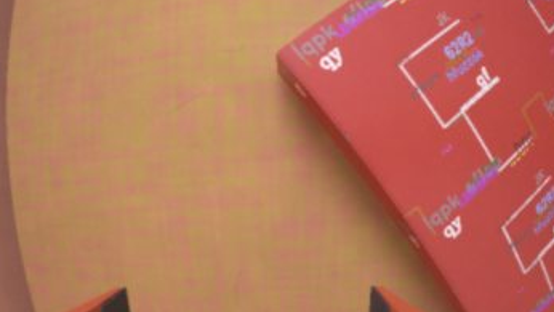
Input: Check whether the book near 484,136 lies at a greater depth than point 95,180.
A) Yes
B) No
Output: B) No
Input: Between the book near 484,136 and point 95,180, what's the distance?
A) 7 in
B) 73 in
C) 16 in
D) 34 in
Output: A) 7 in
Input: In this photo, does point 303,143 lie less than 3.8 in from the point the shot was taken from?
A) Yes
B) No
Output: B) No
